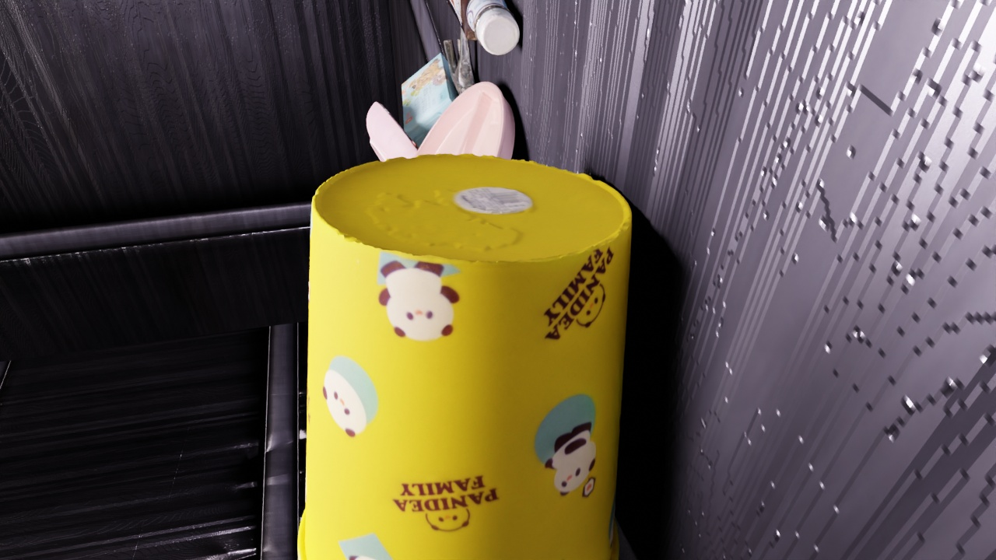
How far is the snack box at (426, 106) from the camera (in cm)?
95.5
